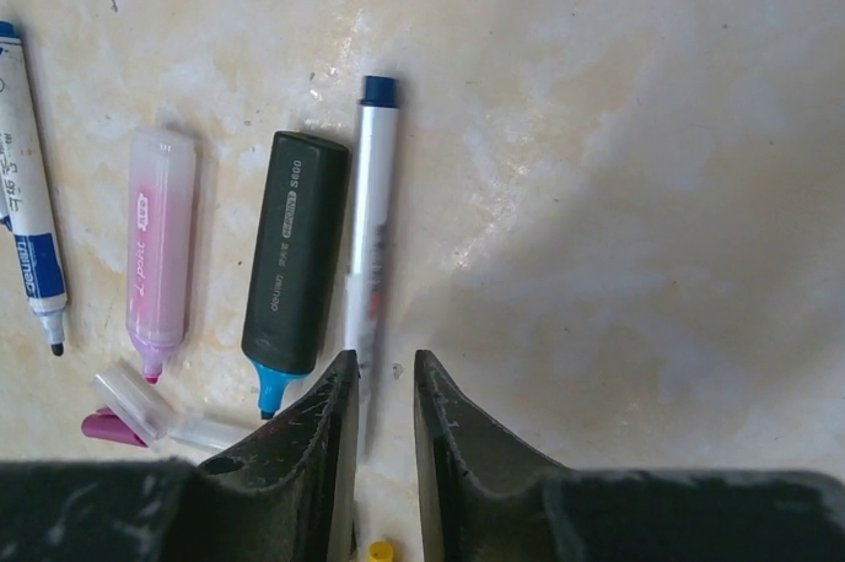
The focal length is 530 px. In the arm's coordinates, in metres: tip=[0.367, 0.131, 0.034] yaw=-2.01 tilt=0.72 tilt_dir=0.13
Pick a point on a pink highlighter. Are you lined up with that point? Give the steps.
Pink highlighter: pixel (161, 150)
Going straight down, the gripper lands at: (414, 337)
Error right in the image ≈ -0.085 m
Error up in the image ≈ 0.055 m
Image right, in the arm's axes = (cos(yaw), sin(yaw)) = (cos(-2.01), sin(-2.01)) = (-0.425, -0.905)
Image up, in the arm's axes = (-sin(yaw), cos(yaw)) = (0.905, -0.425)
Move = error right × image right + error up × image up = -0.085 × (-0.425, -0.905) + 0.055 × (0.905, -0.425) = (0.086, 0.054) m
New position = tip + move = (0.367, 0.131) + (0.086, 0.054) = (0.453, 0.185) m
Distance to move = √(0.086² + 0.054²) = 0.102 m
Lined up (within 0.02 m)? 0.102 ≥ 0.02, so no
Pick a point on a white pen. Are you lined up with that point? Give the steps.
White pen: pixel (377, 104)
Going straight down, the gripper lands at: (414, 337)
Error right in the image ≈ -0.008 m
Error up in the image ≈ 0.068 m
Image right, in the arm's axes = (cos(yaw), sin(yaw)) = (cos(-2.01), sin(-2.01)) = (-0.425, -0.905)
Image up, in the arm's axes = (-sin(yaw), cos(yaw)) = (0.905, -0.425)
Move = error right × image right + error up × image up = -0.008 × (-0.425, -0.905) + 0.068 × (0.905, -0.425) = (0.065, -0.022) m
New position = tip + move = (0.367, 0.131) + (0.065, -0.022) = (0.432, 0.109) m
Distance to move = √(0.065² + (-0.022)²) = 0.069 m
Lined up (within 0.02 m)? 0.069 ≥ 0.02, so no
